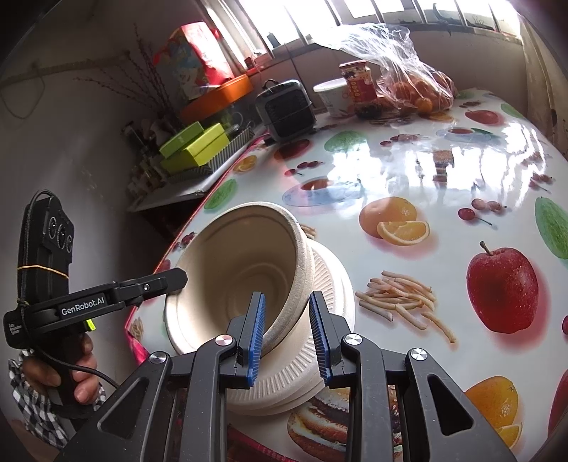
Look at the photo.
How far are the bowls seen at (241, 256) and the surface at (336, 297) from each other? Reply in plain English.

I'd say 95 millimetres.

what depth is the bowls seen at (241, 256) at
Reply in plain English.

I'd say 200 millimetres.

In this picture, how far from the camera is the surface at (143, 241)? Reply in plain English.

Estimated at 1023 millimetres.

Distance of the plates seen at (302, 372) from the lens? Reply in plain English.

The depth is 122 millimetres.

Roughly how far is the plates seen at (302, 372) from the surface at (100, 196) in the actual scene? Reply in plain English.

Looks like 1182 millimetres.

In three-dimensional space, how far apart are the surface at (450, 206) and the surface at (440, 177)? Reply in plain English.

Around 55 millimetres, point to point.

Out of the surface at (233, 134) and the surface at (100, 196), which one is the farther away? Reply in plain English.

The surface at (100, 196), it's more distant.

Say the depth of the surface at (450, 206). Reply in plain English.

Looks like 183 millimetres.

